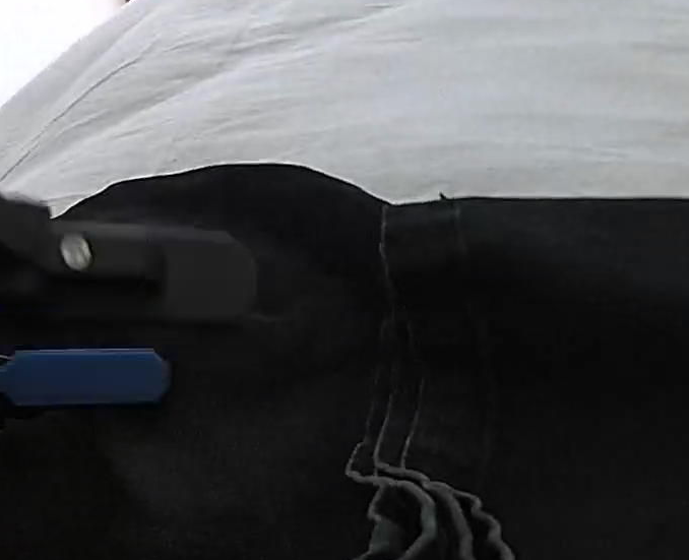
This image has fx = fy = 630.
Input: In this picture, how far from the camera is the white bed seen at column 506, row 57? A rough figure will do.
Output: 41 centimetres
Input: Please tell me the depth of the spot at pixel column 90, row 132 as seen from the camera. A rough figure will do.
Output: 46 centimetres
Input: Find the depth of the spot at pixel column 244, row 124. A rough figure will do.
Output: 40 centimetres
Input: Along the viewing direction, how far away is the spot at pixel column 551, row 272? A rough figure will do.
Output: 20 centimetres
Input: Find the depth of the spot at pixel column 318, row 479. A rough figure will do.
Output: 18 centimetres
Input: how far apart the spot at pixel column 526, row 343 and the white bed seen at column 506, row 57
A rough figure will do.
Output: 28 centimetres
